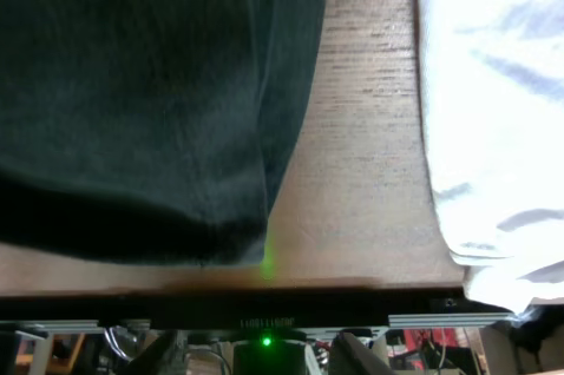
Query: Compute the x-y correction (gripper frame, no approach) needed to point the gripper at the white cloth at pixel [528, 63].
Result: right by 0.065 metres, then up by 0.066 metres
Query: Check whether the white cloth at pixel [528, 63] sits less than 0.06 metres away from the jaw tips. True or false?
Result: false
